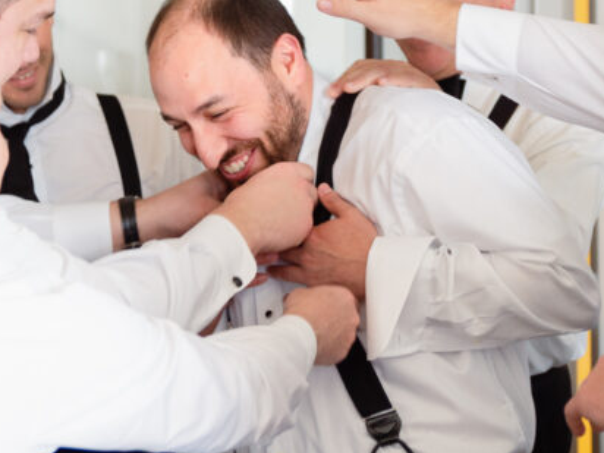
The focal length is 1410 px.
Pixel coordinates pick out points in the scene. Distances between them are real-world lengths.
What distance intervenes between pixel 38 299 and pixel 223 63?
31.1 inches

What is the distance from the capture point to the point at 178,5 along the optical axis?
2142 mm

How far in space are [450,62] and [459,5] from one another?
30.2 inches

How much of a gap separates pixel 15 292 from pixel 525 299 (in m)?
0.87

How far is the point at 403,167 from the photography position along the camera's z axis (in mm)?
2054

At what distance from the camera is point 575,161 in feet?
9.04

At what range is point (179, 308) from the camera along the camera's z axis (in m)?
1.88

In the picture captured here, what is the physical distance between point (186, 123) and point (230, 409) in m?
0.65

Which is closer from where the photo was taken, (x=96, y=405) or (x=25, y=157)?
(x=96, y=405)

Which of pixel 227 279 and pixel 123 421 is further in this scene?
pixel 227 279

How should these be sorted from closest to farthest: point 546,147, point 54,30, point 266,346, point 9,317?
1. point 9,317
2. point 266,346
3. point 546,147
4. point 54,30

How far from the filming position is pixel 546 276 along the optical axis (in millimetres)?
2028

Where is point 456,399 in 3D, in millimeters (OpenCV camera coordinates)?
(221, 246, 2040)

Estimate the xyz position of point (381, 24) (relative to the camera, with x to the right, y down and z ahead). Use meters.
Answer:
(0.12, -0.31, 2.13)

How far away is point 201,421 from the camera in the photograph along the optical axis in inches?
61.8

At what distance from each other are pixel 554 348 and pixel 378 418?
0.95m

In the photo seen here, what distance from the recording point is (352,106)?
2.18 meters

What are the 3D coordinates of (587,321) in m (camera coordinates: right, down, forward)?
(0.43, 0.14, 2.15)

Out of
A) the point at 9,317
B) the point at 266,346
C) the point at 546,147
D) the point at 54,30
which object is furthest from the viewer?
the point at 54,30

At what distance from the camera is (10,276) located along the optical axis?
139 cm

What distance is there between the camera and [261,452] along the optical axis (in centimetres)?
207

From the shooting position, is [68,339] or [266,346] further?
[266,346]

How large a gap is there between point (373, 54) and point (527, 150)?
1.24 meters
